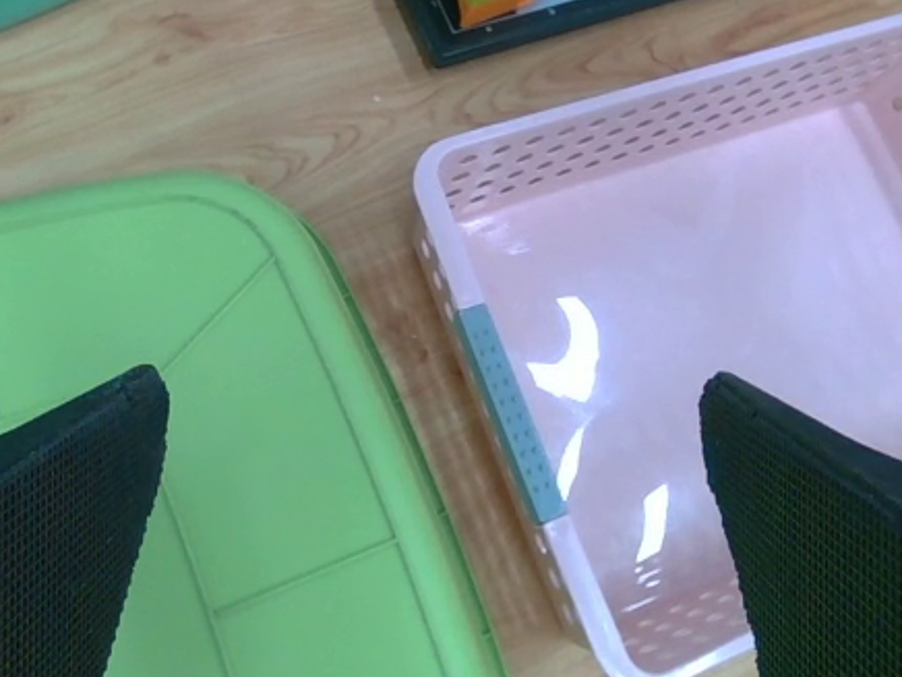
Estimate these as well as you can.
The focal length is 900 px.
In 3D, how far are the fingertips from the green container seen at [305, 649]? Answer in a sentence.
The green container seen at [305, 649] lies roughly 172 mm from the fingertips.
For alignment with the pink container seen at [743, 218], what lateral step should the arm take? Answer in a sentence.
To be in line with the pink container seen at [743, 218], the fingertips should slide 153 mm to the right.
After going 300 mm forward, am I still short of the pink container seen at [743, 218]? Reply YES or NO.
NO
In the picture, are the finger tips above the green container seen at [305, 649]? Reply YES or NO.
YES.
